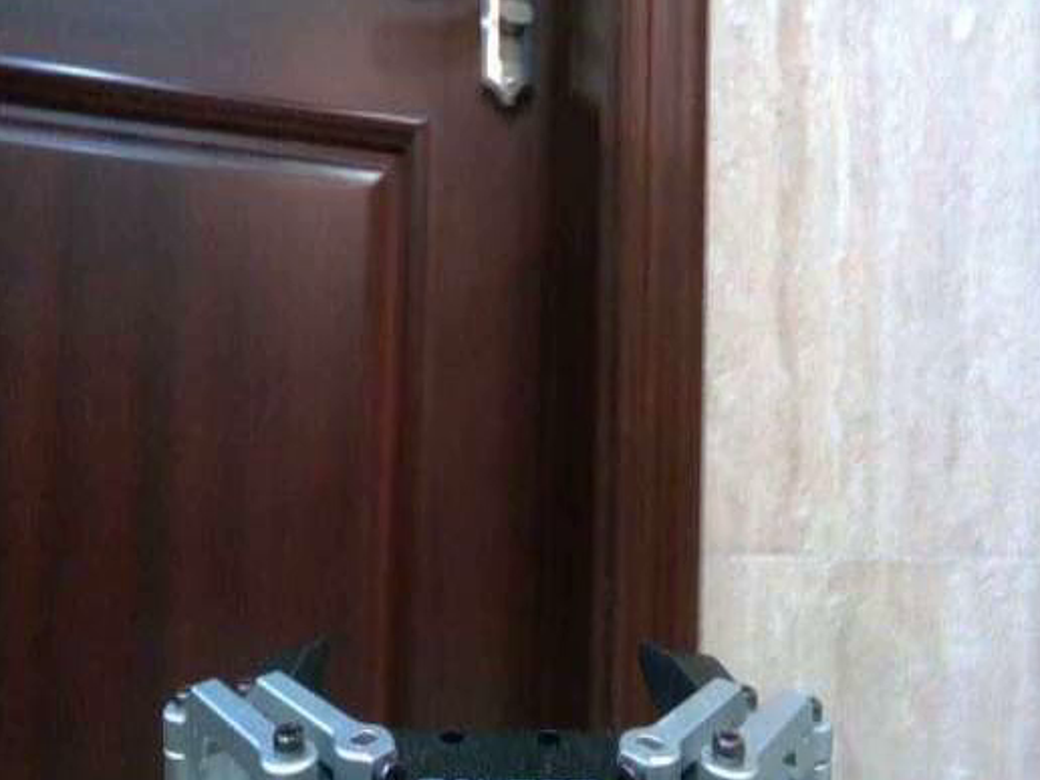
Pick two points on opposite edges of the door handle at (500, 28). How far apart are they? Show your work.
Real size ≈ 4.3 cm
Opposite edges: (480, 28), (531, 28)
Size in the image = 531 − 480 = 51 px
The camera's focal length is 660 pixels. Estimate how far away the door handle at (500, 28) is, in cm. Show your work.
Depth = focal length × real size ÷ size in the image = 660 × 4.3 ÷ 51 = 55.6 cm
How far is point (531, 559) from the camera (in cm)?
55.8
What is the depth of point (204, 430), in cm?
52.5
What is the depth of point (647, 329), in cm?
47.2
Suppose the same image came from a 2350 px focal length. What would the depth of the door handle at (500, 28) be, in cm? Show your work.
Depth = focal length × real size ÷ size in the image = 2350 × 4.3 ÷ 51 = 198.1 cm
